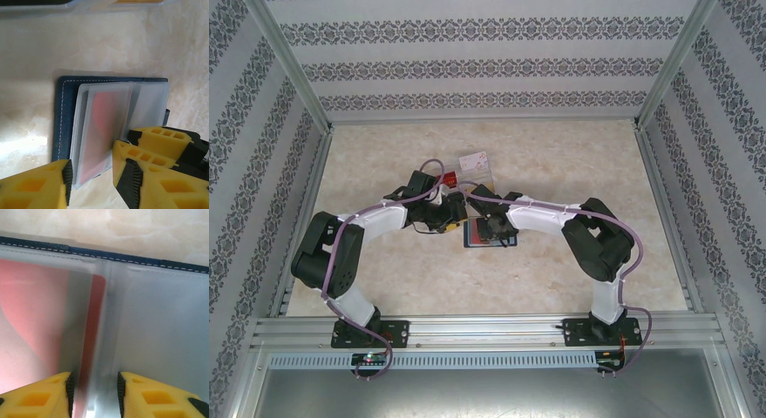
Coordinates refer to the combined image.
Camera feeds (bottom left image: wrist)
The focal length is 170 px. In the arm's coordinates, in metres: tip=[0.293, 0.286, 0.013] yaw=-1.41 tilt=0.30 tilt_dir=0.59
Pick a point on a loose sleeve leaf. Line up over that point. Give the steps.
Loose sleeve leaf: pixel (74, 333)
Where the gripper would land: (96, 379)
Error right in the image ≈ -0.011 m
Error up in the image ≈ 0.027 m
Image right, in the arm's axes = (cos(yaw), sin(yaw)) = (cos(-1.41), sin(-1.41)) = (0.160, -0.987)
Image up, in the arm's axes = (-sin(yaw), cos(yaw)) = (0.987, 0.160)
Move = error right × image right + error up × image up = -0.011 × (0.160, -0.987) + 0.027 × (0.987, 0.160) = (0.025, 0.015) m
Goal = tip + move = (0.293, 0.286) + (0.025, 0.015) = (0.318, 0.301) m
Distance to move = √(0.025² + 0.015²) = 0.029 m
Lined up before moving (within 0.02 m)? 0.029 ≥ 0.02, so no
